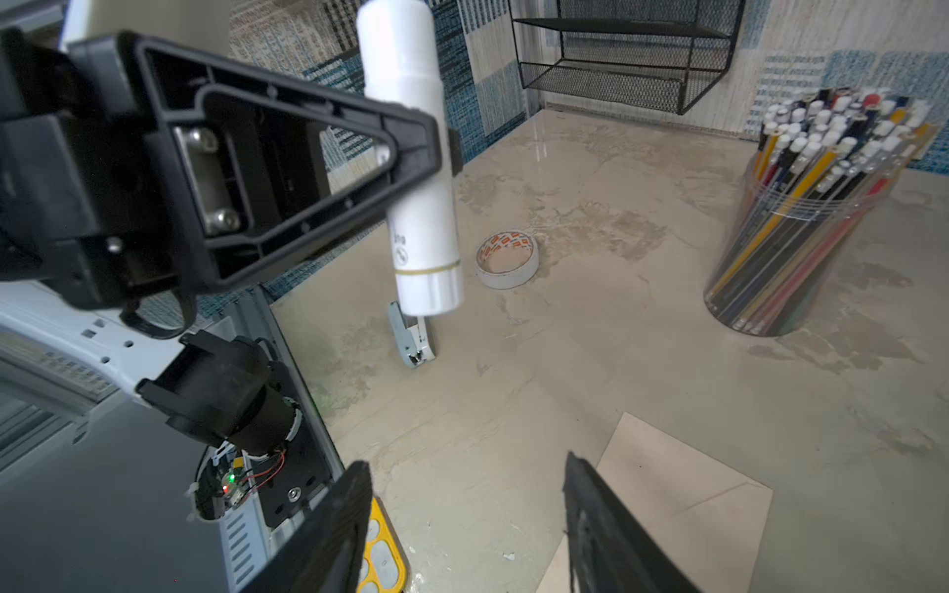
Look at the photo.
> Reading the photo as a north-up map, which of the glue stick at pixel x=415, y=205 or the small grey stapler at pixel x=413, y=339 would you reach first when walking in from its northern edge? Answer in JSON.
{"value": "the glue stick"}
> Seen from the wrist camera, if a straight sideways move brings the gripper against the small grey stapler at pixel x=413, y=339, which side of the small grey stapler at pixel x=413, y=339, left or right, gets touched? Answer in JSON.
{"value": "right"}
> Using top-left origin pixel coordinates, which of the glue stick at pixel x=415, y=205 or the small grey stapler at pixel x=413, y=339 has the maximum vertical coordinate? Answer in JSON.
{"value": "the small grey stapler"}
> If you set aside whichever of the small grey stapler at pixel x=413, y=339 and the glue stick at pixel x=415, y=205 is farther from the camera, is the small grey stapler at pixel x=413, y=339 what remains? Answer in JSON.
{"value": "no"}
